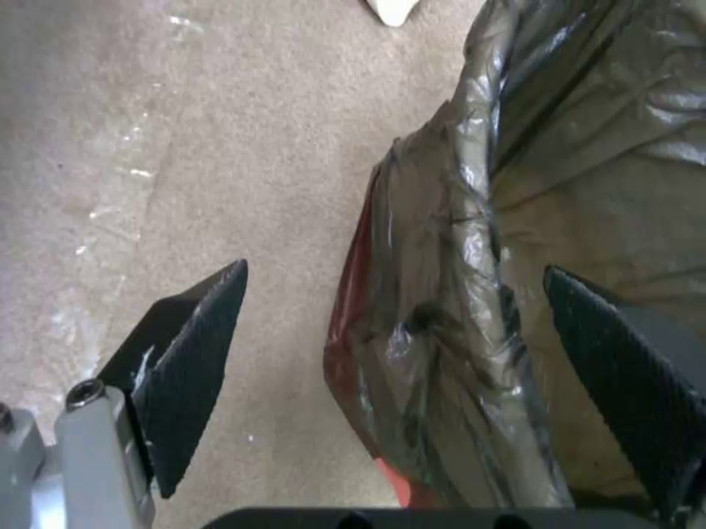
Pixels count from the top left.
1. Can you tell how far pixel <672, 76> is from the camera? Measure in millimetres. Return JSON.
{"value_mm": 211}
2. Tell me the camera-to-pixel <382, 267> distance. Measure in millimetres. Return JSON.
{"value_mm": 205}
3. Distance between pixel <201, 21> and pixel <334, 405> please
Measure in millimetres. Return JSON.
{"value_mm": 323}
